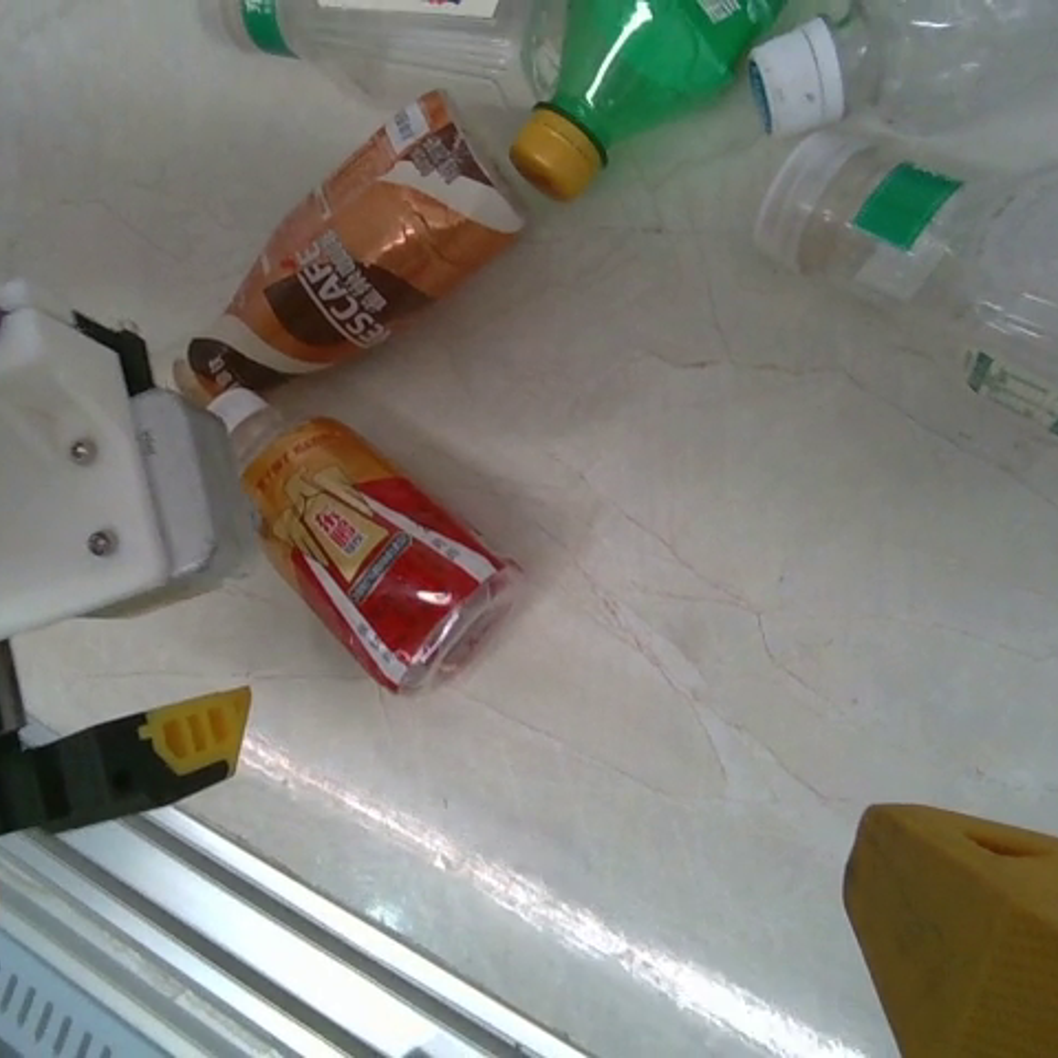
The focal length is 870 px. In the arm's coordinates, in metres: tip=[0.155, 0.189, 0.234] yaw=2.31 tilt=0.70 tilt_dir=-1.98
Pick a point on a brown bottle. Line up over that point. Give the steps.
Brown bottle: pixel (369, 221)
Where the gripper would land: (622, 735)
Gap right in the image ≈ -0.070 m
Gap up in the image ≈ 0.173 m
Image right, in the arm's axes = (cos(yaw), sin(yaw)) = (cos(2.31), sin(2.31)) = (-0.674, 0.739)
Image up, in the arm's axes = (-sin(yaw), cos(yaw)) = (-0.739, -0.674)
Move = gap right · image right + gap up · image up = -0.070 · (-0.674, 0.739) + 0.173 · (-0.739, -0.674) = (-0.081, -0.168) m
Goal = tip + move = (0.155, 0.189) + (-0.081, -0.168) = (0.074, 0.021) m
Length of the move = √((-0.081)² + (-0.168)²) = 0.187 m
Lined up already (within 0.02 m)? 0.187 ≥ 0.02, so no
